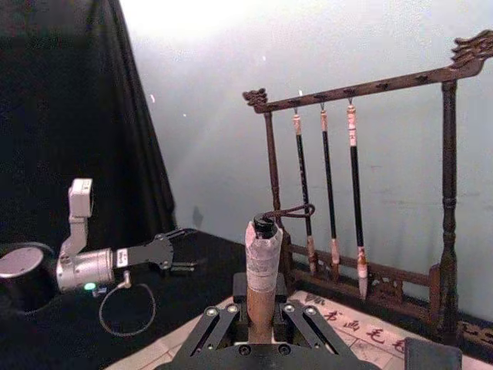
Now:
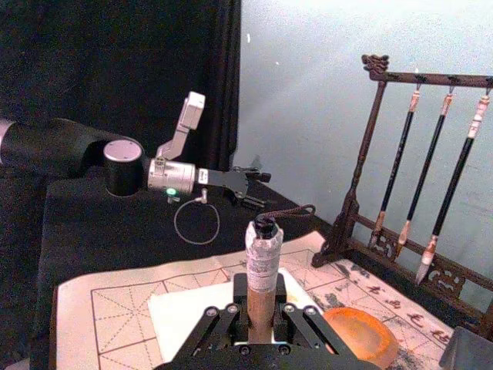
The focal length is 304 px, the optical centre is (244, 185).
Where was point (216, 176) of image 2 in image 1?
[137, 253]
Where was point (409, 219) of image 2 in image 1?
[334, 237]
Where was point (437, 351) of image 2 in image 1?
[400, 364]
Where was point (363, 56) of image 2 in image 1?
[244, 93]
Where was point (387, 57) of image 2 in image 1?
[263, 90]
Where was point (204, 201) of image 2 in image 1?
[128, 285]
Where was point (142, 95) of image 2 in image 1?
[58, 183]
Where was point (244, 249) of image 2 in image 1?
[193, 317]
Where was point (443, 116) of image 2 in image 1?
[325, 131]
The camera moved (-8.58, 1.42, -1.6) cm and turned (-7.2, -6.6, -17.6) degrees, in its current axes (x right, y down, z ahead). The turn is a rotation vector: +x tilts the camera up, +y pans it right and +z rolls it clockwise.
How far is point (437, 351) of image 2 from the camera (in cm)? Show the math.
In image 1: (400, 364)
Lens distortion: small
With the camera's turn undone = (400, 364) rotated by (7.2, 6.6, 17.6) degrees = (377, 367)
Disparity in x = 377 - 437 = -60 px
Pixels from centre = 377 - 244 = 133 px
Depth = (focal length * move right - pixels from centre * move ahead) / disparity = (304 * (-8.58) - 133 * (-1.6)) / (-60) = (-2608.32 - (-212.8)) / (-60) = -2395.52 / (-60) = 39.9 cm
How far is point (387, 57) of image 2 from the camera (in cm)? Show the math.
In image 1: (263, 90)
Lens distortion: small
With the camera's turn undone = (263, 90) rotated by (7.2, 6.6, 17.6) degrees = (336, 61)
Disparity in x = 336 - 387 = -51 px
Pixels from centre = 336 - 244 = 92 px
Depth = (focal length * move right - pixels from centre * move ahead) / disparity = (304 * (-8.58) - 92 * (-1.6)) / (-51) = (-2608.32 - (-147.2)) / (-51) = -2461.12 / (-51) = 48.3 cm
